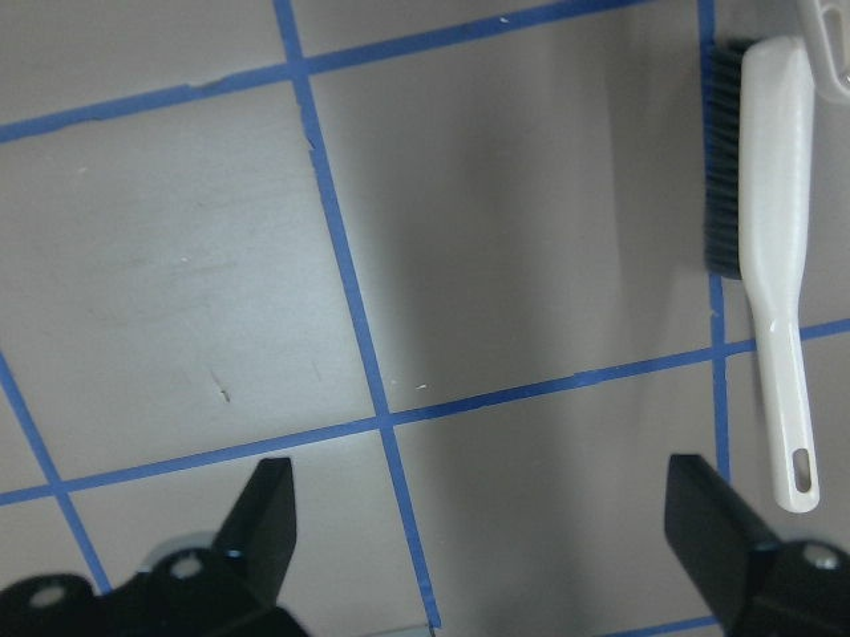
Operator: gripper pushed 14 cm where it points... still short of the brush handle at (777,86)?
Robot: Yes.
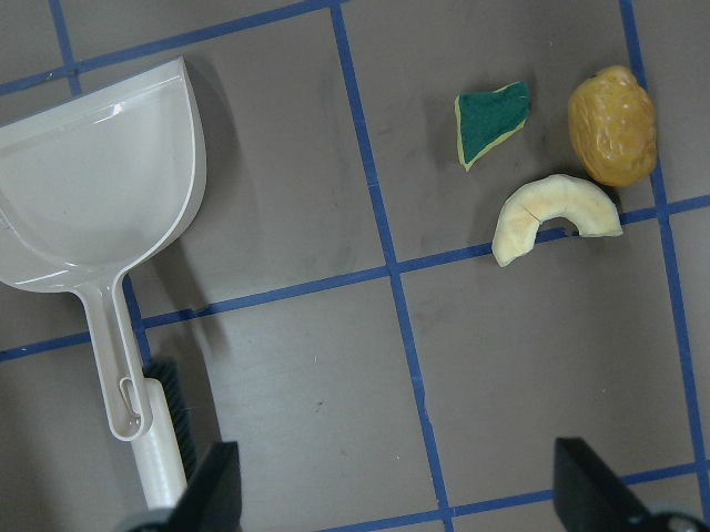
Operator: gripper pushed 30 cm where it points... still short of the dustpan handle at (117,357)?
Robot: No.
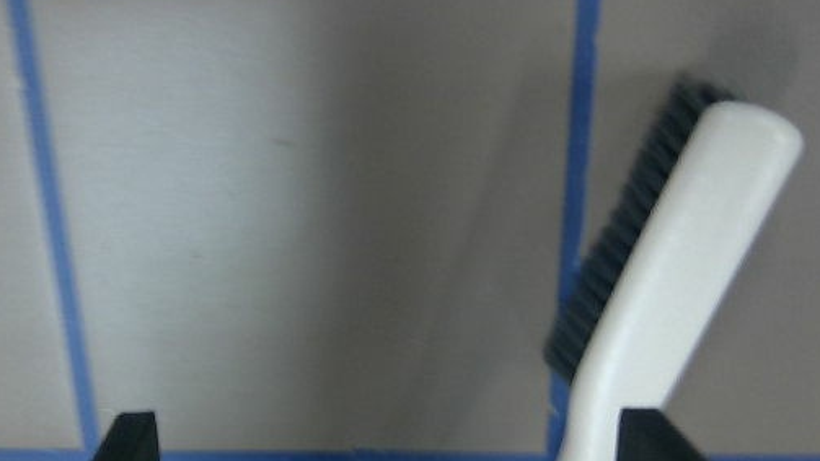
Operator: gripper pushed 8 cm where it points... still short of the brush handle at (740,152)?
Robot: Yes.
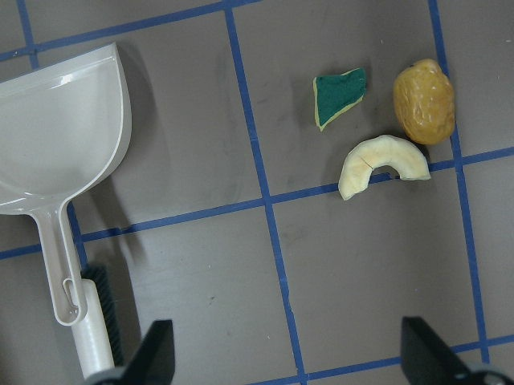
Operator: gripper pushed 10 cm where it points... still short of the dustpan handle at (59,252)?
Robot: Yes.
